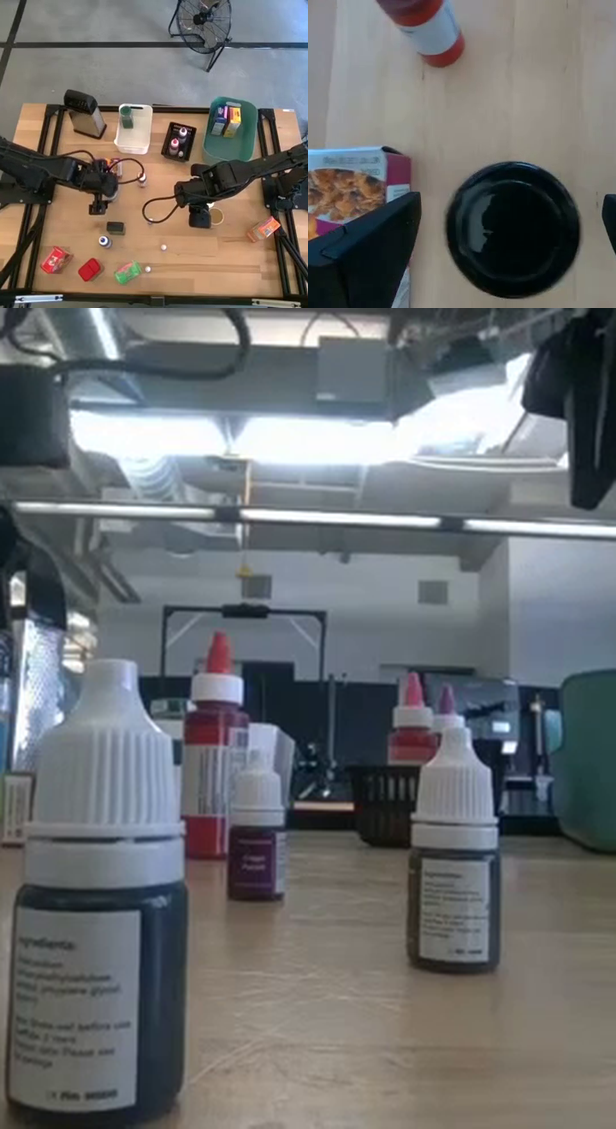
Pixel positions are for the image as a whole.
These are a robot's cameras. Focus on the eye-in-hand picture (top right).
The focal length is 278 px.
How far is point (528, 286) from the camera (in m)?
0.09
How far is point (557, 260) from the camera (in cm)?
8.7
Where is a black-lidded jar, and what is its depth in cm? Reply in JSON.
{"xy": [512, 226], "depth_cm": 8.8}
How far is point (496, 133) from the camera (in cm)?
19.6
